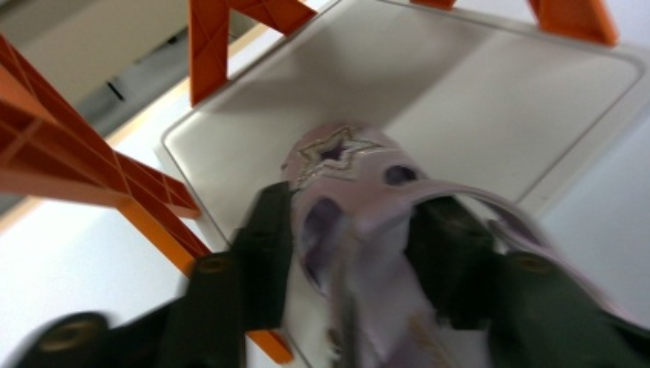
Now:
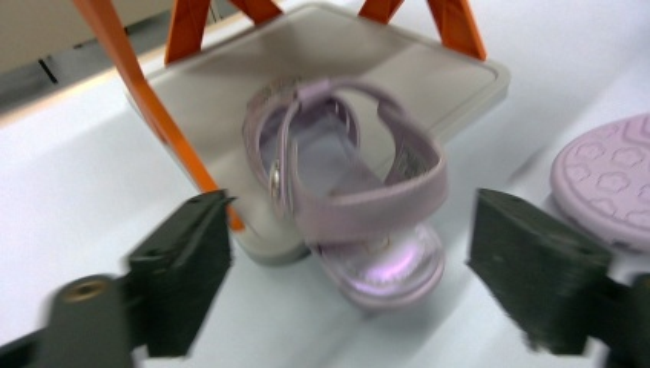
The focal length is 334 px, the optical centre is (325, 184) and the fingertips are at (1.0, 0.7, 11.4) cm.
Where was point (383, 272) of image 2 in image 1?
out of view
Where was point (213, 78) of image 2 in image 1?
[246, 116]
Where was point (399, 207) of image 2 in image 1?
out of view
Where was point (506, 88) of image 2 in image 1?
out of view
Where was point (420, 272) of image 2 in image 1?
out of view
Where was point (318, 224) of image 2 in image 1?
out of view
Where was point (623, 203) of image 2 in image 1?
out of view
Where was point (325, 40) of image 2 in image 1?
[372, 44]
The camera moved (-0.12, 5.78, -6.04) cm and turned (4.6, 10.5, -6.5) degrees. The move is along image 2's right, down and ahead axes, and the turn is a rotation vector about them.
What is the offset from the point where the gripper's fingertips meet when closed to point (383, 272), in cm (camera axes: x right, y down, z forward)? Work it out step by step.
In image 1: out of view, so can't triangulate
Estimated depth ≈ 14.7 cm
Right of the camera = (x − centre x) × depth / focal length = (383 − 325) × 14.7 / 334 = 2.6 cm
Down from the camera = (y − centre y) × depth / focal length = (272 − 184) × 14.7 / 334 = 3.9 cm
From the fingertips = (right, down, depth) − fingertips = (2.6, 3.9, 14.7) − (1.0, 0.7, 11.4) = (1.6, 3.2, 3.3) cm
Would the fingertips close on that exact spot? no
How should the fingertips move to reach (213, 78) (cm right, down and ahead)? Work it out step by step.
In image 1: (246, 116)
Lens distortion: small
Without the rotation = (246, 116) rotated by (-4.6, -10.5, 6.5) degrees = (187, 128)
Shift in y = 128 − 78 = 50 px
Pixels from centre = 128 − 184 = -56 px
Depth = (focal length × move down − pixels from centre × move ahead) / shift = (334 × 5.78 − (-56) × (-6.04)) / 50 = (1930.52 − 338.24) / 50 = 1592.28 / 50 = 31.8 cm
Right of the camera = (x − centre x) × depth / focal length = (213 − 325) × 31.8 / 334 = -10.7 cm
Down from the camera = (y − centre y) × depth / focal length = (78 − 184) × 31.8 / 334 = -10.1 cm
From the fingertips = (right, down, depth) − fingertips = (-10.7, -10.1, 31.8) − (1.0, 0.7, 11.4) = (-11.7, -10.8, 20.4) cm
Would the fingertips close on that exact spot? no
